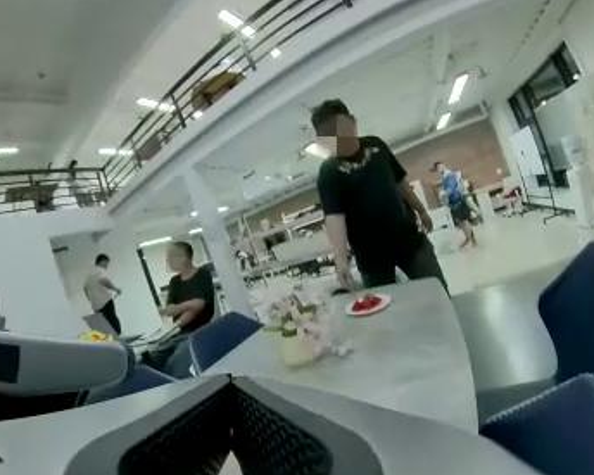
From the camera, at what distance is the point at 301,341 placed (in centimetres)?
59.8

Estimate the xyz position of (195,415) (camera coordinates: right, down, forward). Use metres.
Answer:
(-0.032, 0.062, 0.074)

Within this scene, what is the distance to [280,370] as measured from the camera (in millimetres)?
612

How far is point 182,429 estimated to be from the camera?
2.63 inches

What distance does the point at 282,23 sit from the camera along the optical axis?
2153 mm

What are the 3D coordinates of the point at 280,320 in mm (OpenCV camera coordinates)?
(-35, 200, 613)

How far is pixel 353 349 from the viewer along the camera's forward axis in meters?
0.619

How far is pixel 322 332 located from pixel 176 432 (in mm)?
573

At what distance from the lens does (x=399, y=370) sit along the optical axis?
0.477m

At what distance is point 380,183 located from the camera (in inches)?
49.93

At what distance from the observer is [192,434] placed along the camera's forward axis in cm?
7.2

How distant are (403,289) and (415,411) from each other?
1.990ft

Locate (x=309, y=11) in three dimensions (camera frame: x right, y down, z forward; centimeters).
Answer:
(22.8, -209.0, 204.8)

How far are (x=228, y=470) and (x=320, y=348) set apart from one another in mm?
352

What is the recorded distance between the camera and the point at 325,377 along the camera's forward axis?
53.0cm

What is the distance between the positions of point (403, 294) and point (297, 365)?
454 millimetres
